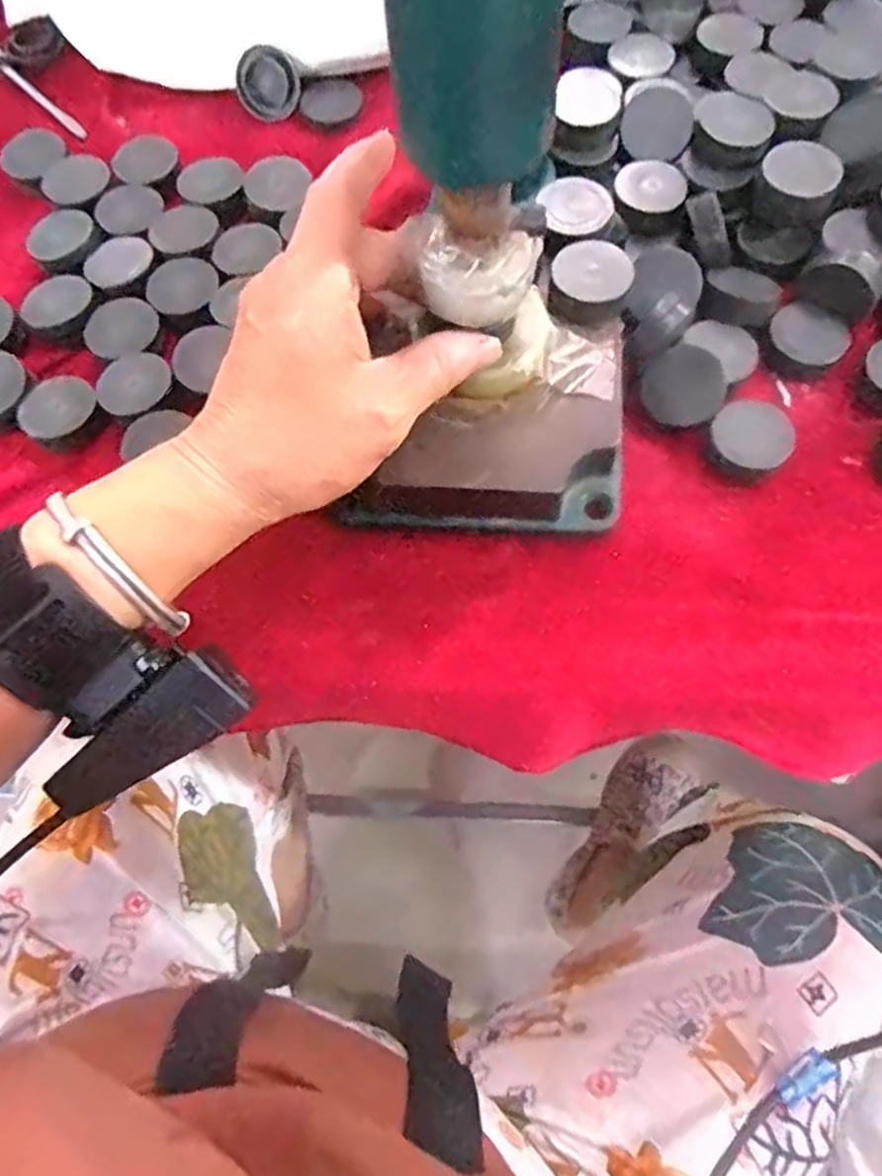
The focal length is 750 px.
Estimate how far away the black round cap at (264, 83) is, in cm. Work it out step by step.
Endpoints: (268, 45), (268, 123)
True size ≈ 4.1 cm
Size in pixels = 123 − 45 = 78 px
Distance = focal length × true size ÷ size in pixels = 750 × 4.1 ÷ 78 = 39.4 cm
